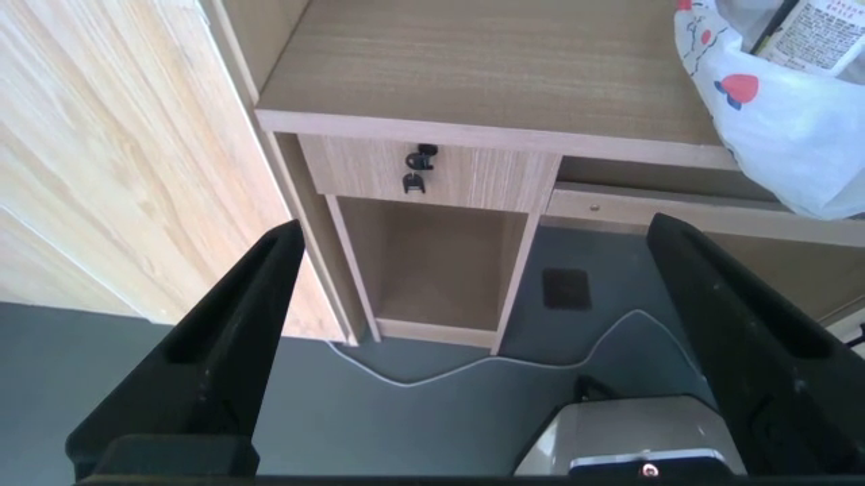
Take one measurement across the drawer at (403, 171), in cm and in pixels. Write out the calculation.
Real size ≈ 28.7 cm
Edges: (309, 164), (551, 184)
Apparent size = √((551 − 309)² + (184 − 164)²) = 243 px
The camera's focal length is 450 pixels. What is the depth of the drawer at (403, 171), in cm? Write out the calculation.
Distance from the camera = focal length × real size / apparent size = 450 × 28.7 / 243 = 53.1 cm
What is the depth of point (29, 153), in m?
0.552
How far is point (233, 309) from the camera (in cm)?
9.8
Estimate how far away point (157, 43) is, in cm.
39.8
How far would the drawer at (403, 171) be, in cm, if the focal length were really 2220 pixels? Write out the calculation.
Distance from the camera = focal length × real size / apparent size = 2220 × 28.7 / 243 = 262.2 cm
